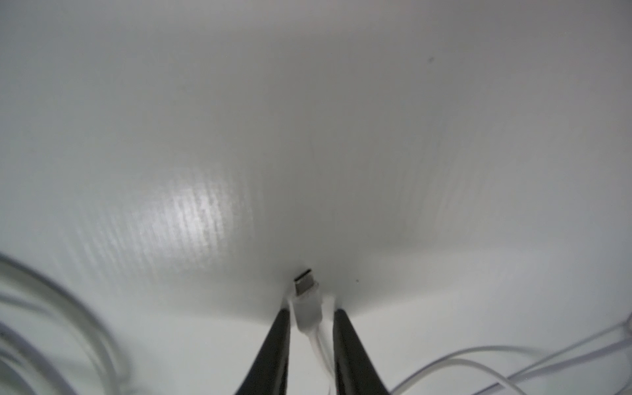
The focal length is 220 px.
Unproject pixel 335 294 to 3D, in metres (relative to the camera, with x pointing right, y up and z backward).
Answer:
(0.010, -0.039, -0.093)

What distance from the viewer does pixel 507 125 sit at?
6.9 centimetres

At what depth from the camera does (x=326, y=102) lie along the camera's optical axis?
0.200 feet

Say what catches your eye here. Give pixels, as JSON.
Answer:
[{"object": "charging cable", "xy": [306, 297]}]

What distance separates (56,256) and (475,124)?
14.0 cm

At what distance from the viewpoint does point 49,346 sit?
0.09 m

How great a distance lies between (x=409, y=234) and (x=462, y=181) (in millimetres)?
25

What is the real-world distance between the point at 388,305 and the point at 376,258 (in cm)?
2.8

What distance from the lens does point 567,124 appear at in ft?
0.23

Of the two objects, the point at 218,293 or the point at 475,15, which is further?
the point at 218,293

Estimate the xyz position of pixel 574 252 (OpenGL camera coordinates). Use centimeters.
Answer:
(11.6, -2.4, -9.8)

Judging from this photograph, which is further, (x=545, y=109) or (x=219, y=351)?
(x=219, y=351)

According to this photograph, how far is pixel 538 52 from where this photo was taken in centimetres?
6.1

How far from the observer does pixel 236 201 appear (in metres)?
0.07

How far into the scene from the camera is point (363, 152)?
0.07 m

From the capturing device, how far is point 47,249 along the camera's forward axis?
0.07 m

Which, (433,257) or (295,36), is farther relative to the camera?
(433,257)

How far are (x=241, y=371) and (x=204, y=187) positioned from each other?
3.72 inches
